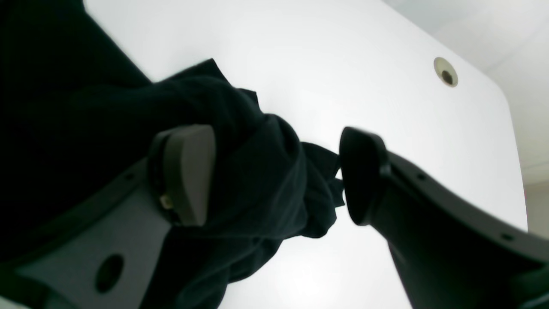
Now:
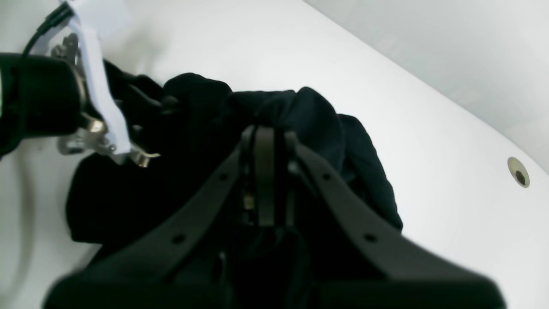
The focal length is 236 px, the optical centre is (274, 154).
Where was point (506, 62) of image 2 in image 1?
out of view
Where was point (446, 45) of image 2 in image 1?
out of view
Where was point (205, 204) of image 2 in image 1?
on the gripper
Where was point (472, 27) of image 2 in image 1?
out of view
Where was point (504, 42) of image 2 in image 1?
out of view
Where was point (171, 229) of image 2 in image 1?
on the gripper
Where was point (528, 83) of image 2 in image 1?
out of view
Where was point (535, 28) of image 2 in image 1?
out of view
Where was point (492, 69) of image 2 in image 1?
out of view
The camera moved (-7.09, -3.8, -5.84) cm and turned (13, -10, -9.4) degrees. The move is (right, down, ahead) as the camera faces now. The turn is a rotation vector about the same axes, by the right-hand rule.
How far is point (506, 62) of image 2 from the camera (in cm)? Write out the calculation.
Same point in image 1: out of view, so can't triangulate
Estimated depth ≈ 44.7 cm
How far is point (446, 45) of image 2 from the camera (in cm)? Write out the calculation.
Same point in image 1: out of view, so can't triangulate
Estimated depth ≈ 46.9 cm
